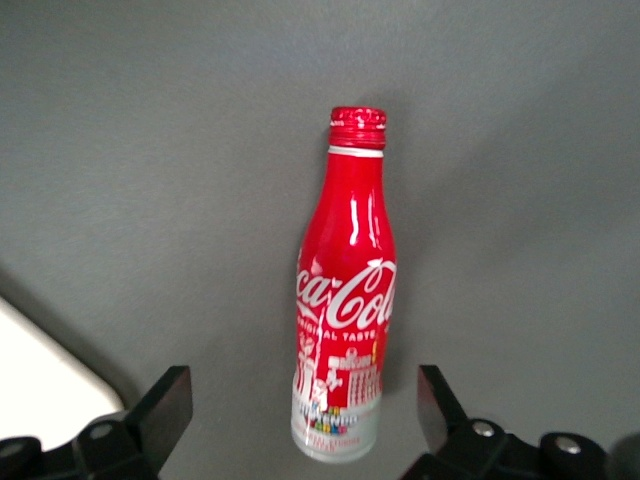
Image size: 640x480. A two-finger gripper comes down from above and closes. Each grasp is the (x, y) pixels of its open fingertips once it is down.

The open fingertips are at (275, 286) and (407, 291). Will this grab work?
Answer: Yes

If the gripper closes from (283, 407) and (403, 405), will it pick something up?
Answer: No

